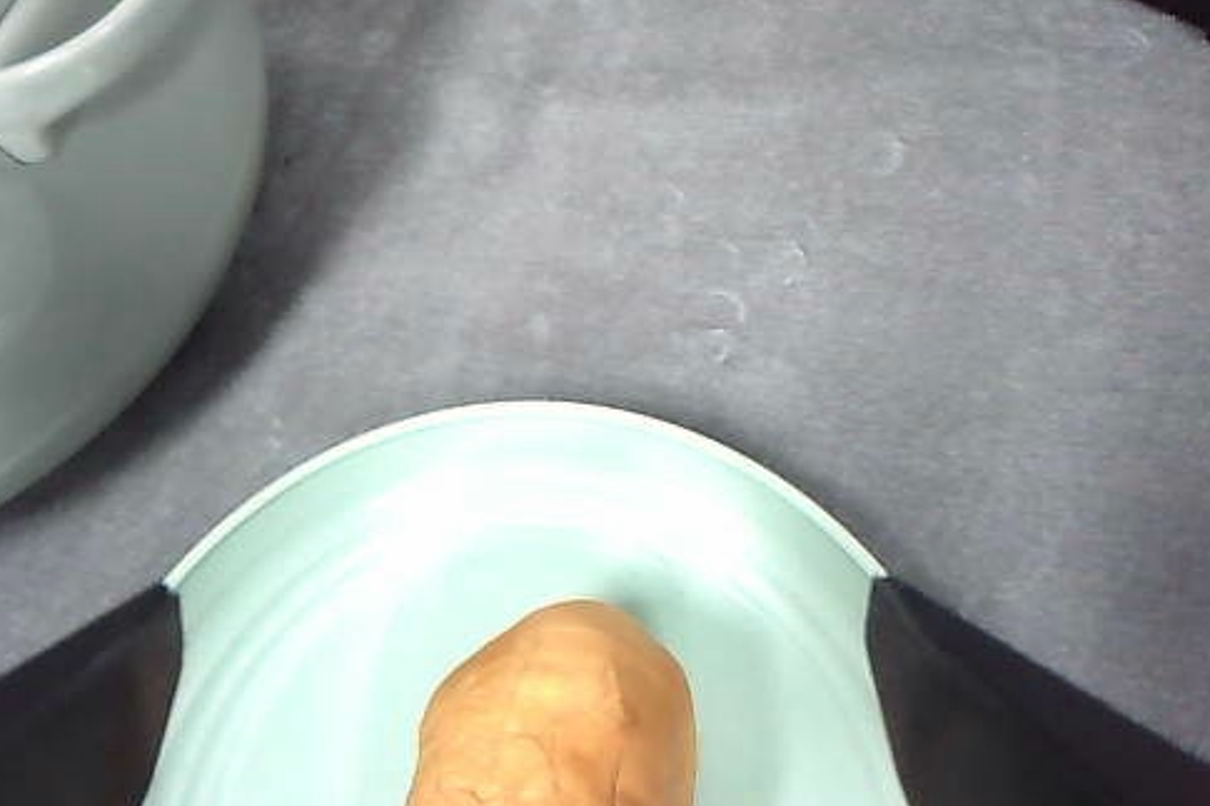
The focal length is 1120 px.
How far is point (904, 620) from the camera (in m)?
0.116
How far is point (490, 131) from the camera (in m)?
0.344
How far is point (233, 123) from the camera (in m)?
0.296
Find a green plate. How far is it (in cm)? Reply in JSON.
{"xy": [335, 600], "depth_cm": 27.5}
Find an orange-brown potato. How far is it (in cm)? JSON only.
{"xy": [550, 799], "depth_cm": 19.6}
